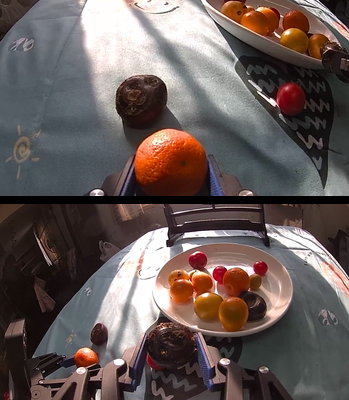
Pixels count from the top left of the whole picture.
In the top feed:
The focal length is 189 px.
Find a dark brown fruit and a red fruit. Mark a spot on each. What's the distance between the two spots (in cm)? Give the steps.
Dark brown fruit: pixel (139, 100), depth ≈ 13.8 cm
Red fruit: pixel (290, 98), depth ≈ 14.7 cm
Offset across the image ≈ 13.1 cm
Depth offset = 14.7 - 13.8 = 0.9 cm
Distance = sqrt(offset across the image^2 + depth offset^2) = sqrt(13.1^2 + 0.9^2) = 13.1 cm
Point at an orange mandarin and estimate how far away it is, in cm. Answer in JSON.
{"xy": [170, 165], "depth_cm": 9.4}
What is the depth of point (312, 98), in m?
0.176
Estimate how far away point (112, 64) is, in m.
0.184
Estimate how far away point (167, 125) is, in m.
0.148
